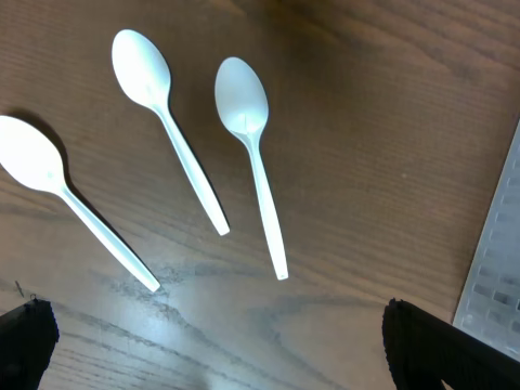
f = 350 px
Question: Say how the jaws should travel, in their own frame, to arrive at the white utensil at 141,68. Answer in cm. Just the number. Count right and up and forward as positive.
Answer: (-5.3, 4.3, 20.1)

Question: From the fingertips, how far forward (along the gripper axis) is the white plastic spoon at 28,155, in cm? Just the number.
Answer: 17.2

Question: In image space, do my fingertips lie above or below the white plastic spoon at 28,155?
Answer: below

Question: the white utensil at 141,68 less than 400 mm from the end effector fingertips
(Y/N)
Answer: Y

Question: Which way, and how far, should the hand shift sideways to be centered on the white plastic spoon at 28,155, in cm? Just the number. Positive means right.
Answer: -13.6

